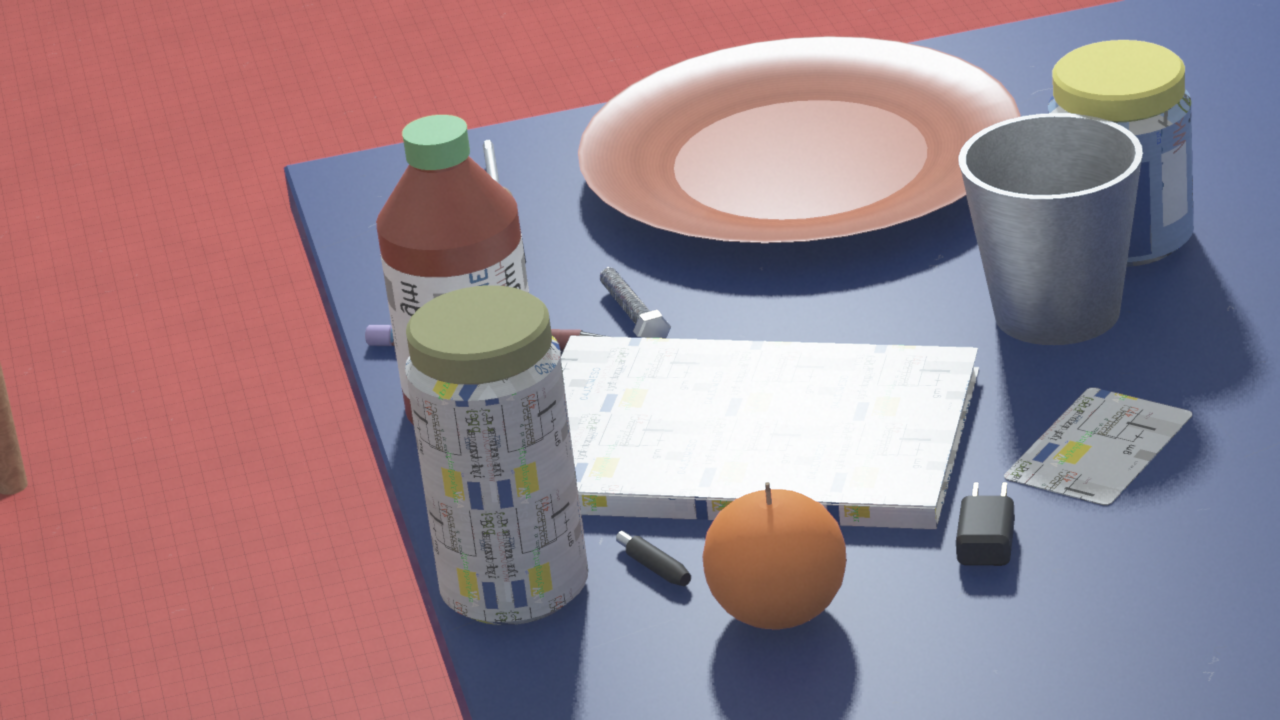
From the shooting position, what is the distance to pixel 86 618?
3002 mm

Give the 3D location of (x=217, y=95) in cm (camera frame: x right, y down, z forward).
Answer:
(-47.3, -29.6, 387.7)

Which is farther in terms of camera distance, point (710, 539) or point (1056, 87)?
point (1056, 87)

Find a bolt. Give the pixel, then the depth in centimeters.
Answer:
(634, 307), 171.0 centimeters

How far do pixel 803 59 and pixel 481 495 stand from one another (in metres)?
0.536

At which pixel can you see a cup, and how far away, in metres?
(1053, 239), 1.622 metres

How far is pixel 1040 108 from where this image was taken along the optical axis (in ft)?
6.157

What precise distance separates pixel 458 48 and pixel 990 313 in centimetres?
228.2

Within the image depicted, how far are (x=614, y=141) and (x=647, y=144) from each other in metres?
0.018

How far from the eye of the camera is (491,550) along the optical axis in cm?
147.9

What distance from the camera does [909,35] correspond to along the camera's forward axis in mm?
3834

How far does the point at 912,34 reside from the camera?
12.582 ft

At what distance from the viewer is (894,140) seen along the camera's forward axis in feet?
6.078

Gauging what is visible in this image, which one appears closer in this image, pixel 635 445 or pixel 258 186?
pixel 635 445

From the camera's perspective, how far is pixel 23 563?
308.7 centimetres

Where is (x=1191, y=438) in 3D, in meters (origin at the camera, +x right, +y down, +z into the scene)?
(0.252, 0.036, 1.580)

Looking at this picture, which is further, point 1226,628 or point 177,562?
point 177,562

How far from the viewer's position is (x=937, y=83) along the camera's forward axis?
1.886 m

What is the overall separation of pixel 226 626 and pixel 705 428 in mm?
1430
